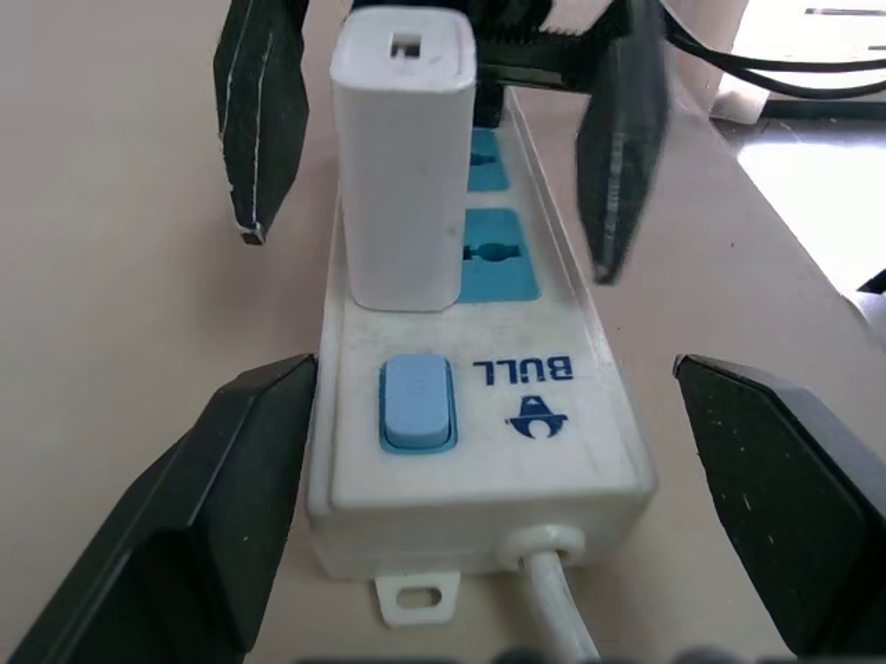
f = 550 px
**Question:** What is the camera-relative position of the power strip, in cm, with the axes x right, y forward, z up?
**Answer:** [1.7, 9.1, -2.2]

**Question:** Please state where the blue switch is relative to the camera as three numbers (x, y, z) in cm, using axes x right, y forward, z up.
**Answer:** [-0.5, 9.9, -0.8]

